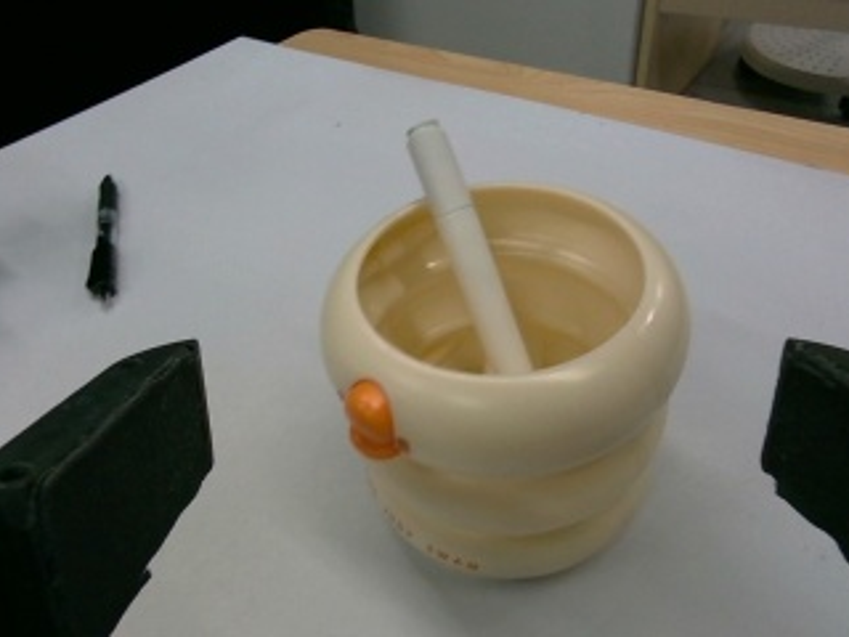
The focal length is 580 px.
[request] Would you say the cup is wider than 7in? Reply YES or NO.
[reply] NO
